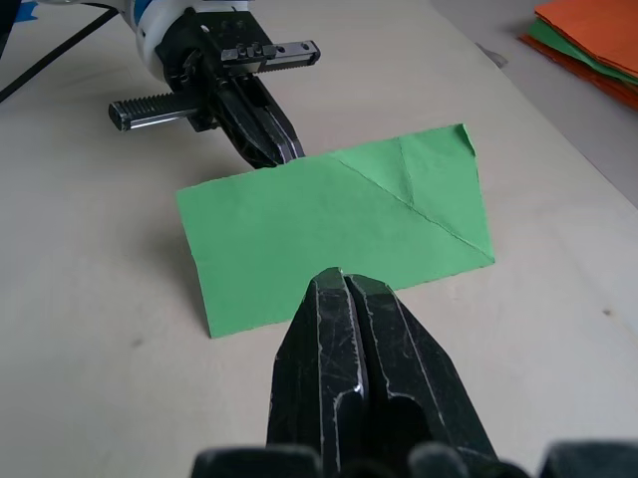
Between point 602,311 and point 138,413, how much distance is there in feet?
0.72

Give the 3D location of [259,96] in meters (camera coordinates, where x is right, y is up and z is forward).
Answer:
(-0.033, 0.078, 0.216)

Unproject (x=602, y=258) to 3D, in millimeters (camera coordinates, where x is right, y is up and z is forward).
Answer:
(150, -11, 205)

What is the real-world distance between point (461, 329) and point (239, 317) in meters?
0.11

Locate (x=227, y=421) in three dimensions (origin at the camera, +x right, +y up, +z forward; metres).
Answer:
(-0.038, -0.077, 0.162)

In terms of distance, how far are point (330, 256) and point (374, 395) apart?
0.13 m

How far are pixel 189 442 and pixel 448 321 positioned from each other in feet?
0.41

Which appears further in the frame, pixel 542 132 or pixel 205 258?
pixel 542 132

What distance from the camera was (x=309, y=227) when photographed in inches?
7.45

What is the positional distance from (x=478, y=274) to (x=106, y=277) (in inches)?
7.59

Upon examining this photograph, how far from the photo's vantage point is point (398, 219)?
0.640ft

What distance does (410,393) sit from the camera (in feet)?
0.19

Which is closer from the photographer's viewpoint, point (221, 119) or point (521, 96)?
point (221, 119)

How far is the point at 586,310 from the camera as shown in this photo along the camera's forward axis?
0.621ft

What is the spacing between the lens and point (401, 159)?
7.47 inches

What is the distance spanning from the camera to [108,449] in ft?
0.51

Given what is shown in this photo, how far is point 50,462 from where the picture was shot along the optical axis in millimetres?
151

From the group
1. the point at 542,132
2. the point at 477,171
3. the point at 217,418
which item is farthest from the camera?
the point at 542,132

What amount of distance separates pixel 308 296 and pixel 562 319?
16.6 cm

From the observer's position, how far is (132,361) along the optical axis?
175 mm

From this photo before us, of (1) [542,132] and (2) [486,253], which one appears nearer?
(2) [486,253]

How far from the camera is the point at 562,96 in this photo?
0.936ft

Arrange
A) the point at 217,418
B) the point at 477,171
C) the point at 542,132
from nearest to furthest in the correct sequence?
the point at 217,418, the point at 477,171, the point at 542,132
